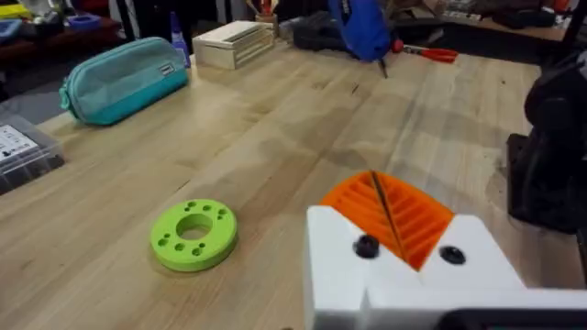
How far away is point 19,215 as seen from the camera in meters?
0.393

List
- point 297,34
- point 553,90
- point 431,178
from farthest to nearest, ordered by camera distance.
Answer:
1. point 297,34
2. point 431,178
3. point 553,90

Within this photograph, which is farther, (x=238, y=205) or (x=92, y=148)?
(x=92, y=148)

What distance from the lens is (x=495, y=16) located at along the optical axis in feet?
3.777

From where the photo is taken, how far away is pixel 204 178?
45.1 centimetres

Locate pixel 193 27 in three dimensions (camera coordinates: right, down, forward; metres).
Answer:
(-0.620, -0.898, 2.137)

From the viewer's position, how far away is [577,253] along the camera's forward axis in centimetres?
36.1

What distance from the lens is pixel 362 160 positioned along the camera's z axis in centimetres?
48.9

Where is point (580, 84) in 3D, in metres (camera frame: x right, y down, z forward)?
(0.289, -0.083, 0.333)

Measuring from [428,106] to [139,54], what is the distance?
1.764 ft

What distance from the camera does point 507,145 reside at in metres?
0.511

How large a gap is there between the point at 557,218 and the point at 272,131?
0.391 meters

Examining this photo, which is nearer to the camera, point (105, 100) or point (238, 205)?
point (238, 205)

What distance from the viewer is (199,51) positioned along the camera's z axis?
767 millimetres

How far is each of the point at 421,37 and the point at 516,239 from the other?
79.2 centimetres

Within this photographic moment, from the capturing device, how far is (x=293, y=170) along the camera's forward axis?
46.7 centimetres

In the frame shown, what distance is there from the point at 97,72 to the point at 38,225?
10.52 inches

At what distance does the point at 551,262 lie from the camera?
350 mm

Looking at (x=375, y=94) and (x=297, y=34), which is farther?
(x=297, y=34)

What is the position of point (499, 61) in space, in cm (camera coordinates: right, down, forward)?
(51.1, -26.1, 81.9)

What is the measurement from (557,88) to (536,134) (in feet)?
0.263

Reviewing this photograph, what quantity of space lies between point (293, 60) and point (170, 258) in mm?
603

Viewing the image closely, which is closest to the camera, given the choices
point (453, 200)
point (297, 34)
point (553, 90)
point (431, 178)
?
point (553, 90)
